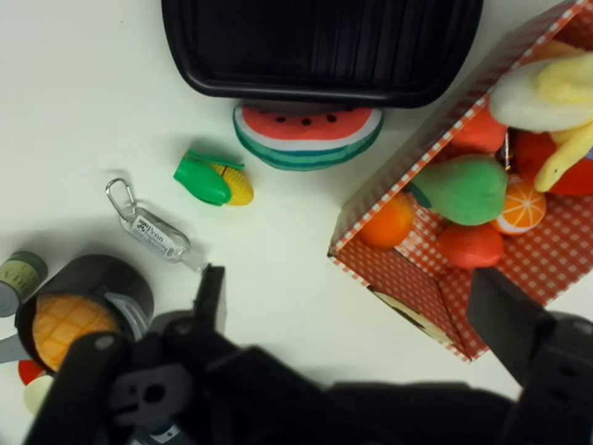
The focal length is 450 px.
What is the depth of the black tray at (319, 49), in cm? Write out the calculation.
Actual size ≈ 24.6 cm
Edge pixels: (172, 54), (467, 54)
Size in the image = 467 - 172 = 295 px
Distance from the camera = focal length * actual size / size in the image = 450 * 24.6 / 295 = 37.5 cm
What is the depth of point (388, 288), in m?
0.403
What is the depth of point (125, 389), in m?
0.105
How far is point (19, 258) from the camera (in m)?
0.478
